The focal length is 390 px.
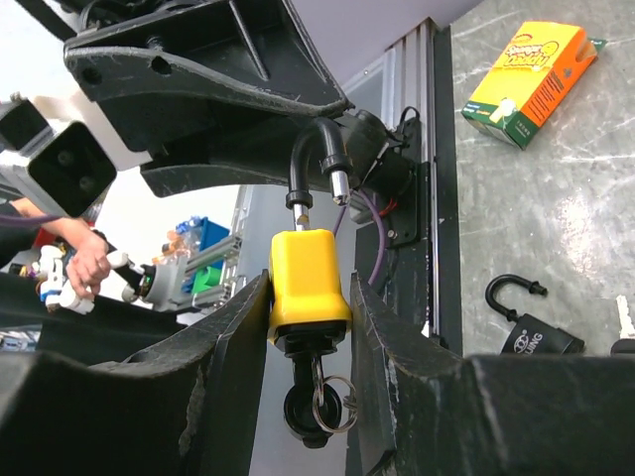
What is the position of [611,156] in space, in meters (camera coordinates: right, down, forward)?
(0.266, -0.074, 0.357)

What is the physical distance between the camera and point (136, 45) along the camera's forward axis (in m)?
0.170

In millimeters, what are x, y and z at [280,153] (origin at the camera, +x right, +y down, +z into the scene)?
(-22, -42, 198)

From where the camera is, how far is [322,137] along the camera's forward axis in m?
0.145

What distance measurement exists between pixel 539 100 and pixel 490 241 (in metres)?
0.153

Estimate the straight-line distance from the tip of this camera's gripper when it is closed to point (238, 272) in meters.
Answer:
0.738

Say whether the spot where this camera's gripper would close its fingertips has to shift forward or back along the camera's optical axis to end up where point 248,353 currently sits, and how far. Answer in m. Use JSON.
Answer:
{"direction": "back", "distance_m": 0.043}

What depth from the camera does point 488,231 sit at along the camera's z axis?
0.428m

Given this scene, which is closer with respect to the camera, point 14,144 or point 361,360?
point 361,360

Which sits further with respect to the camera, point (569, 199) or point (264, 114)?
point (569, 199)

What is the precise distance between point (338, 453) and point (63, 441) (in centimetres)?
50.2

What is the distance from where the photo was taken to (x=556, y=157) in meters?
0.398

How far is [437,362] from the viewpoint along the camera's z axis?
0.069 m

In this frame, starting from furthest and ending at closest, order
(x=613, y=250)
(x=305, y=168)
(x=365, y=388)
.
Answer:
(x=613, y=250)
(x=305, y=168)
(x=365, y=388)

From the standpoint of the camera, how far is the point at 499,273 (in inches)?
15.86

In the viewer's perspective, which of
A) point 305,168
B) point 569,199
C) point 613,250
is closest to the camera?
point 305,168

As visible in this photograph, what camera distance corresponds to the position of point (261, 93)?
0.501 feet

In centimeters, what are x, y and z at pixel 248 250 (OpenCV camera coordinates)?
(-16.7, 3.2, 85.7)

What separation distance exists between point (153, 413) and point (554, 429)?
0.158 ft

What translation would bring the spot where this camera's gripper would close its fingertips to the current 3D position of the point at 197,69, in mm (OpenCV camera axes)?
(-46, -86, 9)

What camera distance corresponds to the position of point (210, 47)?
0.176 meters

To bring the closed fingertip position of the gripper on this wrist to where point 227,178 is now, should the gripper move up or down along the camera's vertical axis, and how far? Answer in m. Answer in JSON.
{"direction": "up", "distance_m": 0.049}

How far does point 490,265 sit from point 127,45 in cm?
37.7

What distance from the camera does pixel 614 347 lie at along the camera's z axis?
11.88 inches

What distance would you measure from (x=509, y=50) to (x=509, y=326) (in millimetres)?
302

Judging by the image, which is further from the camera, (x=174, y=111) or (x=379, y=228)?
(x=379, y=228)

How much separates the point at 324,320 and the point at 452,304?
0.345 meters
